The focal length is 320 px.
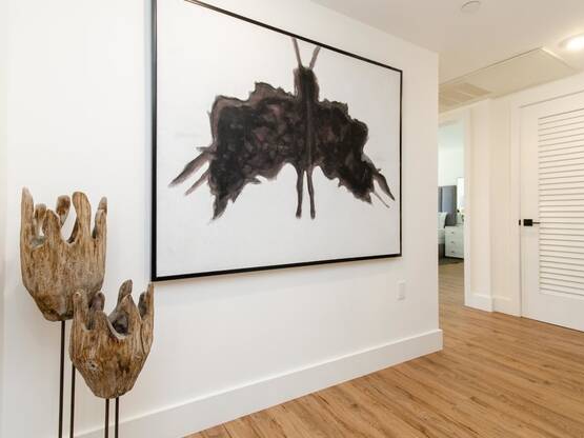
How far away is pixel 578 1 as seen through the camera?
1964 mm

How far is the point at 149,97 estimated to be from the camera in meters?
1.40

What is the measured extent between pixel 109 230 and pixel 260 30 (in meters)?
1.25

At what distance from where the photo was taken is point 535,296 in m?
3.27

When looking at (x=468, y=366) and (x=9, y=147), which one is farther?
(x=468, y=366)

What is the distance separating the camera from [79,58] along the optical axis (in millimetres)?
1261

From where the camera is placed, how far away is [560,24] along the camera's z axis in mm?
2197

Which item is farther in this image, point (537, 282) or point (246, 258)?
point (537, 282)

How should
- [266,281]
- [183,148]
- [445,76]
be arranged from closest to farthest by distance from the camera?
[183,148] → [266,281] → [445,76]

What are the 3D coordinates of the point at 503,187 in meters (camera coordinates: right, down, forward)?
(2.21, -0.33, 3.50)

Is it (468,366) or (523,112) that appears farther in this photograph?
(523,112)

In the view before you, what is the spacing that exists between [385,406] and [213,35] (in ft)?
6.96

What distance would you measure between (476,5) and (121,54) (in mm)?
1978

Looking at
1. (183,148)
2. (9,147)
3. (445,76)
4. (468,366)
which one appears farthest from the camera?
(445,76)

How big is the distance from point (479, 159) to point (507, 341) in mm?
1904

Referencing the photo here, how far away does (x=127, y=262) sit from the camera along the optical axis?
1.37 meters

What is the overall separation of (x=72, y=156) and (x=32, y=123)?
0.17 metres

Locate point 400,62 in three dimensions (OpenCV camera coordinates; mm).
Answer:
(753, -1095, 2294)

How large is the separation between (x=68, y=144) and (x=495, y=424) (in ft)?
7.67

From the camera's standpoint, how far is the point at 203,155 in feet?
4.94

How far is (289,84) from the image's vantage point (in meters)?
1.77

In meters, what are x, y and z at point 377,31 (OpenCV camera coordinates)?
(0.56, -1.25, 2.17)

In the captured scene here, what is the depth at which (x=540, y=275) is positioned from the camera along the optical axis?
324cm
